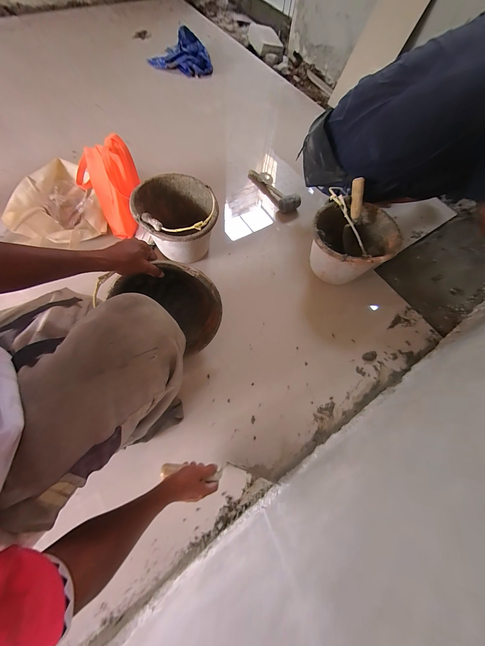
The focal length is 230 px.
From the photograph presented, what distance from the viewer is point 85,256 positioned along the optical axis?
0.418m

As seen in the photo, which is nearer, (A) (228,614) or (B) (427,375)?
(A) (228,614)

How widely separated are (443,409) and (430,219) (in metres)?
0.980

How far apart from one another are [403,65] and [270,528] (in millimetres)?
1132

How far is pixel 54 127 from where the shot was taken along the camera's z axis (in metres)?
1.350

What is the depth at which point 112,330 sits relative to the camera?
0.869ft

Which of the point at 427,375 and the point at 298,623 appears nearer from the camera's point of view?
the point at 298,623

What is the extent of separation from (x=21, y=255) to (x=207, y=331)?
0.416 meters

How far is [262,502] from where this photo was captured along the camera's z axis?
1.812 ft

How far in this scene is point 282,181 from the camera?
1.135m

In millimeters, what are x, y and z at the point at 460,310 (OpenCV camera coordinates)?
(827, -47, 867)

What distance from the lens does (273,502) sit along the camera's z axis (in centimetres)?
52.5

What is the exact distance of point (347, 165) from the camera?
0.726 meters

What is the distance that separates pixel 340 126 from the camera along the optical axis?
0.727 m

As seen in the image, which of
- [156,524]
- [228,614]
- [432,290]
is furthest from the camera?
[432,290]

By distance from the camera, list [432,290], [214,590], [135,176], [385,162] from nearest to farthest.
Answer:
1. [214,590]
2. [385,162]
3. [135,176]
4. [432,290]

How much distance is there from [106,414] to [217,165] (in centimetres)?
139.3

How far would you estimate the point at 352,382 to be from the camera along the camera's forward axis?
0.735 metres

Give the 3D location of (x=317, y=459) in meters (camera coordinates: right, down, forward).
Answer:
(0.188, 0.342, 0.570)

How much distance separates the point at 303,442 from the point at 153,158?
1.637 m

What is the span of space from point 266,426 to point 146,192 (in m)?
0.841

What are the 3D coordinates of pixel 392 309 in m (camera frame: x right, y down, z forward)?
(0.558, -0.052, 0.851)
